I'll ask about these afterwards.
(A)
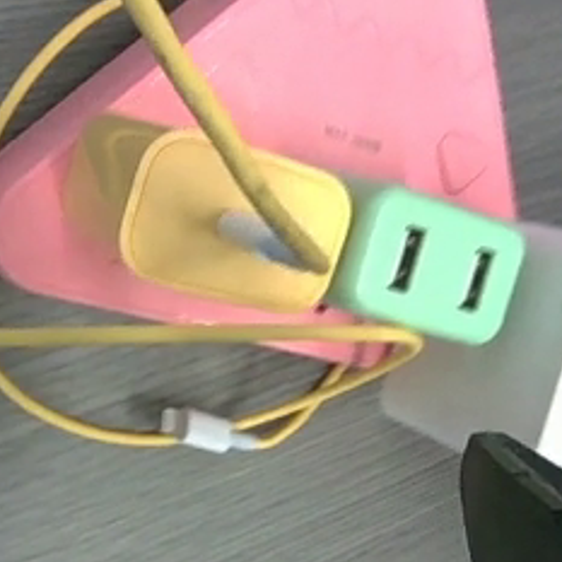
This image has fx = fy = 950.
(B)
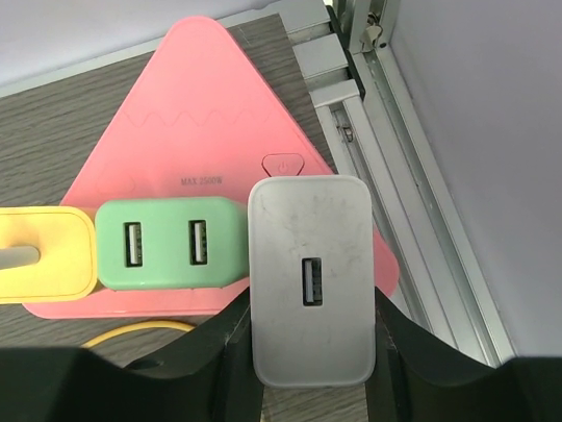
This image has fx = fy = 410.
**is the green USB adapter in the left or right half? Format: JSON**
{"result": "left"}

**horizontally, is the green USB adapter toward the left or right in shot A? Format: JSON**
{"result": "right"}

